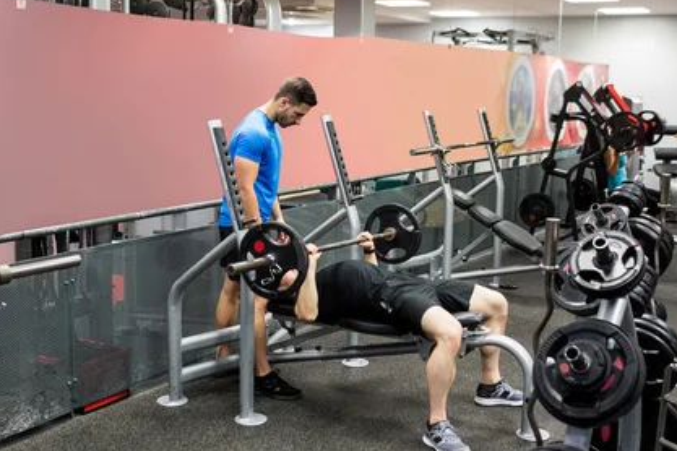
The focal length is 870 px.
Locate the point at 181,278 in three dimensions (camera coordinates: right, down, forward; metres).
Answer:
(-0.57, 0.19, 3.14)

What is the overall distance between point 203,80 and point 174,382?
1.27 meters

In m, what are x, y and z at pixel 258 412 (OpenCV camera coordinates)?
(-0.29, 0.68, 3.16)

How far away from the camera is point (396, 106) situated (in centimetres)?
520

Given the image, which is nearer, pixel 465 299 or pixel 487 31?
pixel 465 299

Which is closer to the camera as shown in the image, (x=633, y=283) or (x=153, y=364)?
(x=633, y=283)

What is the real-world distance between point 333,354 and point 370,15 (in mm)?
5479

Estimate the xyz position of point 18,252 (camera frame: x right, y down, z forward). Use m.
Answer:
(-1.22, 0.10, 3.29)

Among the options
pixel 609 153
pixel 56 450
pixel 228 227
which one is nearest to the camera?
pixel 56 450

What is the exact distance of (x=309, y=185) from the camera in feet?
14.1

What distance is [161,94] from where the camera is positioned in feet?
11.3

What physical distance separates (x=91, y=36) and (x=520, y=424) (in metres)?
2.04

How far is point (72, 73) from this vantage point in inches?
118

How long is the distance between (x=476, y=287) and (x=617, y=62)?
8.45 m

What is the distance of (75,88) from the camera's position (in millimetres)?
3023

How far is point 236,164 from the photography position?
3.15m

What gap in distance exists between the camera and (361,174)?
191 inches

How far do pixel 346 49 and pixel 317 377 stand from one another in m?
1.88

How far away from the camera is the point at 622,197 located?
4858 millimetres

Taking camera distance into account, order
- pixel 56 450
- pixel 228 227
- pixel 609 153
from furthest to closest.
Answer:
pixel 609 153, pixel 228 227, pixel 56 450

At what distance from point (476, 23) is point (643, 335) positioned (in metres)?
9.27

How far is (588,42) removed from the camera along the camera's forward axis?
1096cm

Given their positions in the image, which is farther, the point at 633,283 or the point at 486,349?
the point at 486,349
